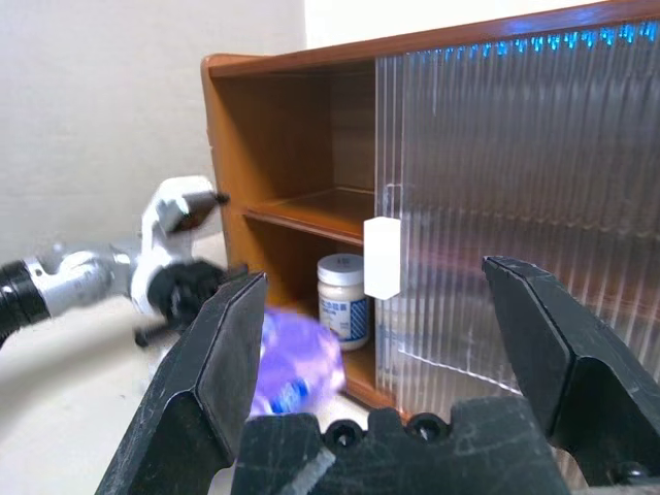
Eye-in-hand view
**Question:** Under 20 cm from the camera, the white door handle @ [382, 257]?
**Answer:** no

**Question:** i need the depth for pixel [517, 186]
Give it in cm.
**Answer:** Roughly 23.4 cm from the viewpoint.

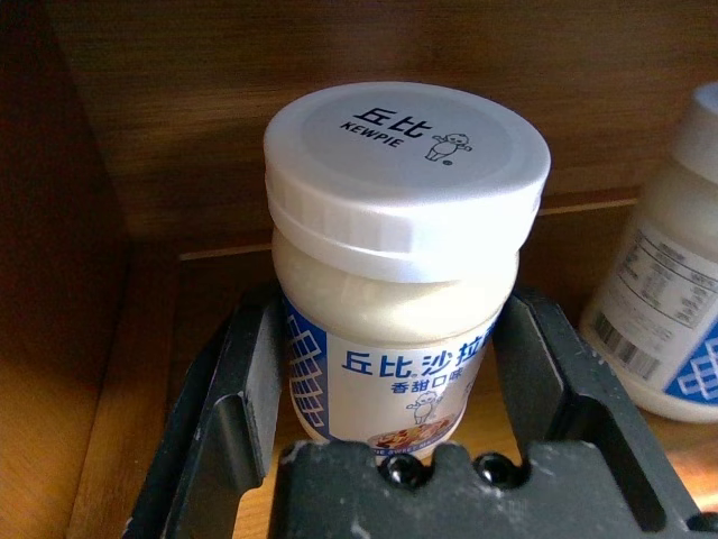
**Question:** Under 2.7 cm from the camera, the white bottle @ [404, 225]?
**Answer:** no

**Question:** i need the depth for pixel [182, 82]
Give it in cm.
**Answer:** Roughly 17.0 cm from the viewpoint.

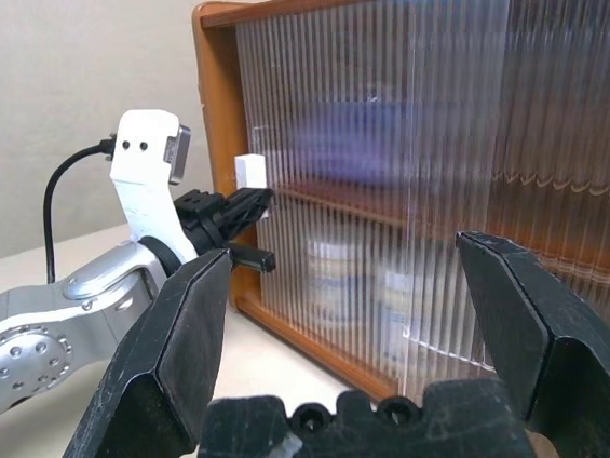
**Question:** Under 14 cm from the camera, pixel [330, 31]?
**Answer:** no

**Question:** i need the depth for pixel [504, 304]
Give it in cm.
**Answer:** Roughly 8.3 cm from the viewpoint.

